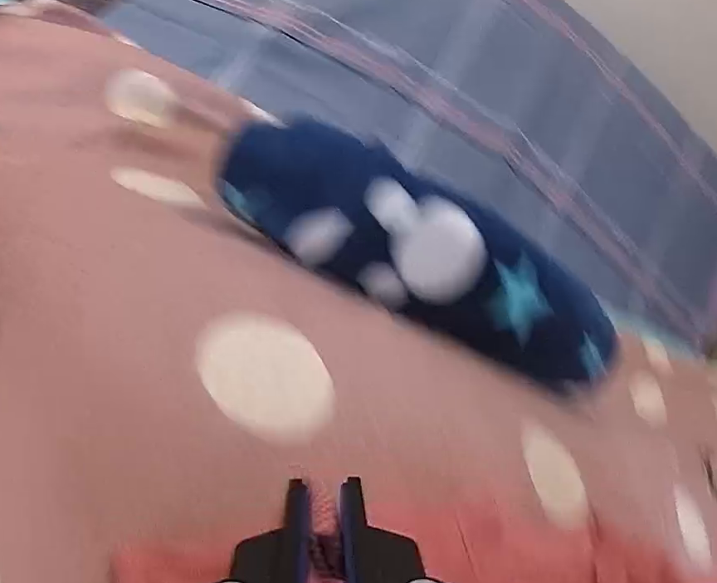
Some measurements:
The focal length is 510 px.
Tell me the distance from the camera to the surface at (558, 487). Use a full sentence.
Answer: The surface at (558, 487) lies at roughly 11.0in from the camera.
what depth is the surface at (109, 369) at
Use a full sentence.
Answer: The estimated depth of the surface at (109, 369) from the camera is 7.5in.
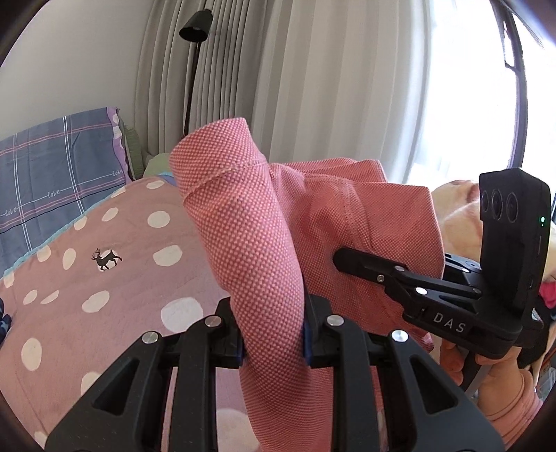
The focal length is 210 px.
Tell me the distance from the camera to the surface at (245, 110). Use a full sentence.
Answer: The surface at (245, 110) lies at roughly 32.6in from the camera.
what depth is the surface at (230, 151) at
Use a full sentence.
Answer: The estimated depth of the surface at (230, 151) from the camera is 3.3in.
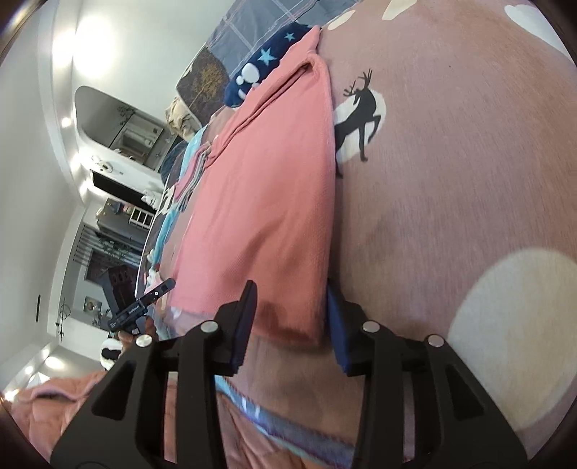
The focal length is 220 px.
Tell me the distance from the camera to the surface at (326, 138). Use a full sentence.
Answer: The surface at (326, 138) lies at roughly 6.2in from the camera.
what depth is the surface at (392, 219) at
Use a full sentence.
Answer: The estimated depth of the surface at (392, 219) from the camera is 4.1in.
